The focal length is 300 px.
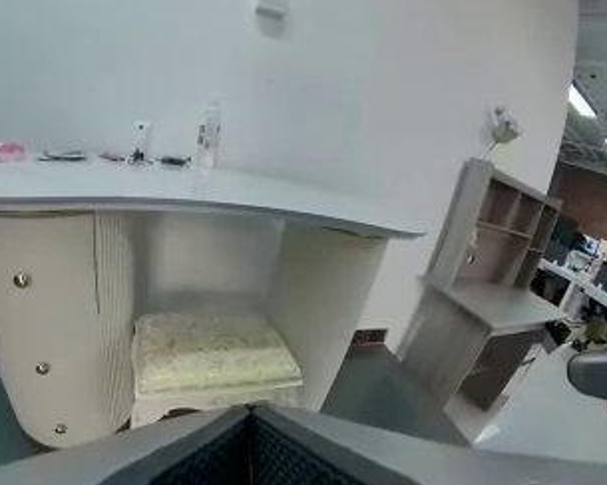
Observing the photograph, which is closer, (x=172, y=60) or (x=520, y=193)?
(x=172, y=60)

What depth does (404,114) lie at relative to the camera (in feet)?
3.666

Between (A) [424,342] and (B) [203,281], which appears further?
(A) [424,342]

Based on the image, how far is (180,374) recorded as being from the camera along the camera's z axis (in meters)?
0.491

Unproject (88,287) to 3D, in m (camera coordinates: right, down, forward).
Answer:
(-0.400, 0.082, 0.468)

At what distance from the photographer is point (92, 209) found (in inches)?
17.06

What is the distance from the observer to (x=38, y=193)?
1.159ft

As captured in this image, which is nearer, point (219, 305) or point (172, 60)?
point (172, 60)

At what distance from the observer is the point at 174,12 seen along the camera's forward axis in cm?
71.9

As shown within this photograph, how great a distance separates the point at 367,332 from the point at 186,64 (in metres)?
1.363

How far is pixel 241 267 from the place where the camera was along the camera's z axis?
107.5 cm

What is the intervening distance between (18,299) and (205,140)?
2.185ft

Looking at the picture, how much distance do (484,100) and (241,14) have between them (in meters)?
1.092

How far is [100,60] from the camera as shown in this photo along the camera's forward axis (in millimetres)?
677

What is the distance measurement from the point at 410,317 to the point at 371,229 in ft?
3.510

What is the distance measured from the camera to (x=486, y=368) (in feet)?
5.148

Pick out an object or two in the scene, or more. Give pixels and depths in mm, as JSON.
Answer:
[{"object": "stool", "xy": [213, 346], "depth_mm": 589}, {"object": "table", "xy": [303, 217], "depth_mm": 591}]

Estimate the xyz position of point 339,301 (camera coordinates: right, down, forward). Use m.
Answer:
(0.091, 0.146, 0.749)
